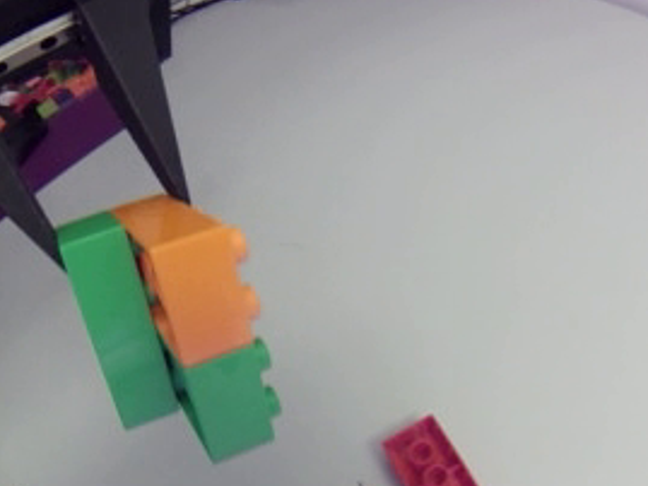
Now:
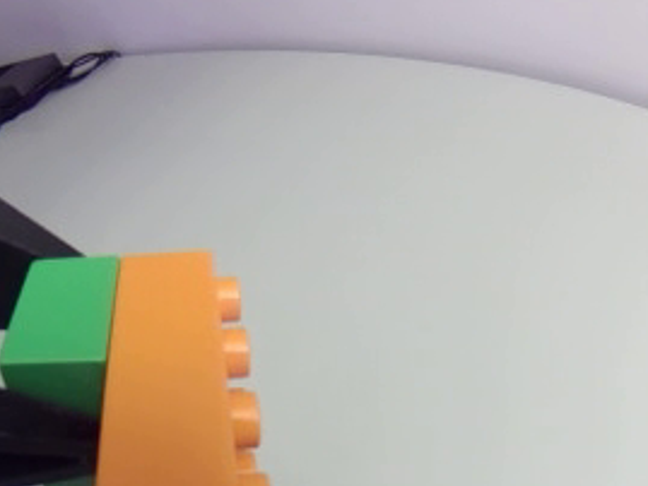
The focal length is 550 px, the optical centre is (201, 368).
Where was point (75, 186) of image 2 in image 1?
[328, 50]
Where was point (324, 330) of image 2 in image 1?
[558, 220]
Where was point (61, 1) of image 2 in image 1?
out of view
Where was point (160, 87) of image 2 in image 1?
out of view
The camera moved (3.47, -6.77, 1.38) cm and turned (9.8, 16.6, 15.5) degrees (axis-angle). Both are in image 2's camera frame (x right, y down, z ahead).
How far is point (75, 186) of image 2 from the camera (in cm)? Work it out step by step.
Same point in image 1: (328, 50)
Lens distortion: too large to triangulate
Depth: about 62.2 cm
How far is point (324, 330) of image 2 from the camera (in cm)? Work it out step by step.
Same point in image 1: (558, 220)
Lens distortion: too large to triangulate
Depth: about 37.2 cm
